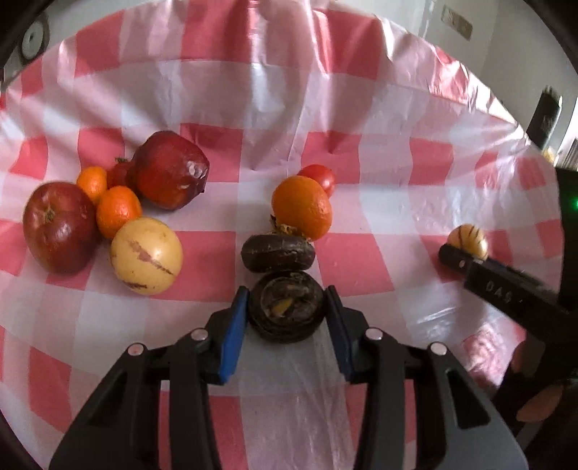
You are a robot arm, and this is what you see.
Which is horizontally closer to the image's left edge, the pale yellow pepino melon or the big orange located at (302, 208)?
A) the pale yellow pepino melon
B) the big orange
A
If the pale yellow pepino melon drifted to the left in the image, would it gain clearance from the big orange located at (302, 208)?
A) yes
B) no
A
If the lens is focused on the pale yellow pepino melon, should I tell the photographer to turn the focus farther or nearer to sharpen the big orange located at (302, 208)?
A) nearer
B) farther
B
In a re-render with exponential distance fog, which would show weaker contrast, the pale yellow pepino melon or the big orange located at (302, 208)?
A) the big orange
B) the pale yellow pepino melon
A
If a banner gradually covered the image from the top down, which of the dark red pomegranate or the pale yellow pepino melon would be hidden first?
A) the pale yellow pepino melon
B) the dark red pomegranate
B
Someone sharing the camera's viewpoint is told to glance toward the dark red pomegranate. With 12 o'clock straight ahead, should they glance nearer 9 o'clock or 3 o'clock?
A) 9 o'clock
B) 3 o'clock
A
